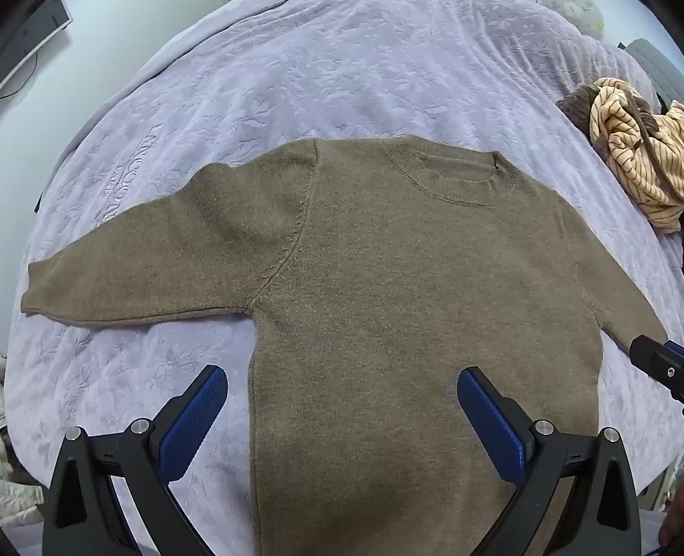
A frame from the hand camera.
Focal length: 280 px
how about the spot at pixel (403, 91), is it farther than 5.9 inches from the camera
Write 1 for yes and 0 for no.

1

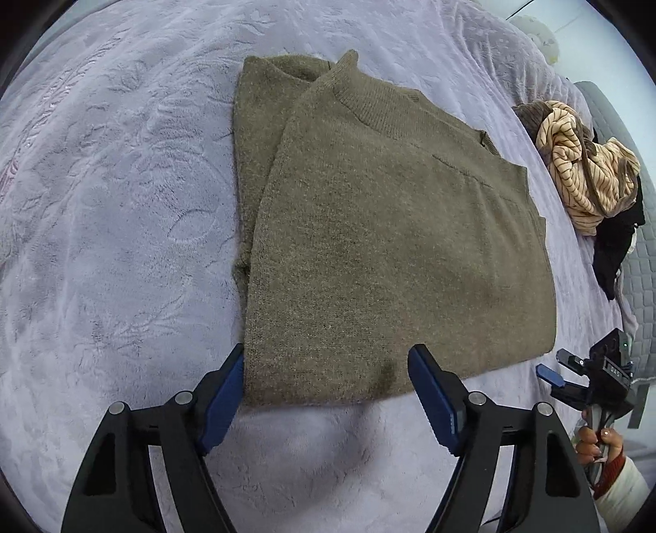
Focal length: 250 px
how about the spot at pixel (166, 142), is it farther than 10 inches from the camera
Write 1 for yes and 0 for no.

0

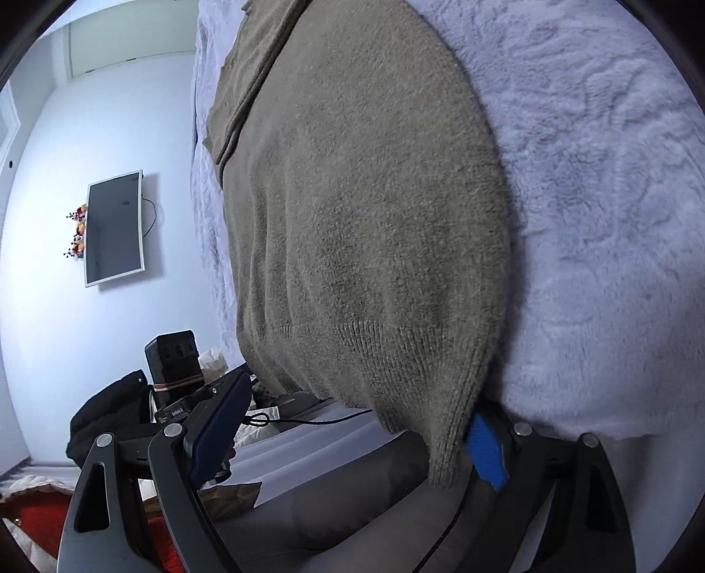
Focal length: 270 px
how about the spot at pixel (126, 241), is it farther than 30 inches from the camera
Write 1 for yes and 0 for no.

1

